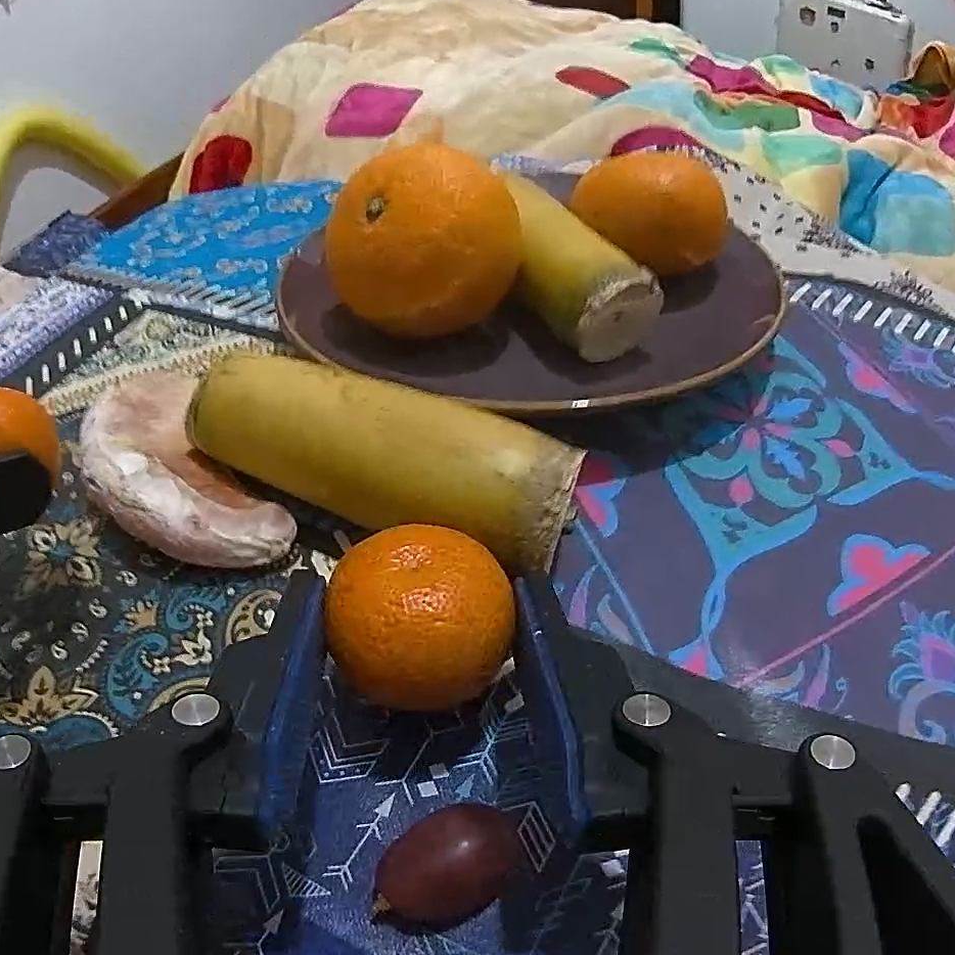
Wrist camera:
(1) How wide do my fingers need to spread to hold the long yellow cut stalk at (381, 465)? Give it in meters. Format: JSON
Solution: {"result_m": 0.035}
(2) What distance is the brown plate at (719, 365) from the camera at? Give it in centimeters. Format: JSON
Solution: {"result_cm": 16.7}
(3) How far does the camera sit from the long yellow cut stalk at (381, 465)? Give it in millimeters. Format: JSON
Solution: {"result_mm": 144}
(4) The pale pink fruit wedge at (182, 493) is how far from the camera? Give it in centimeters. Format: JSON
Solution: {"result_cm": 15.9}
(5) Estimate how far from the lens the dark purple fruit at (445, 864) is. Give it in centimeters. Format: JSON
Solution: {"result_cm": 8.9}
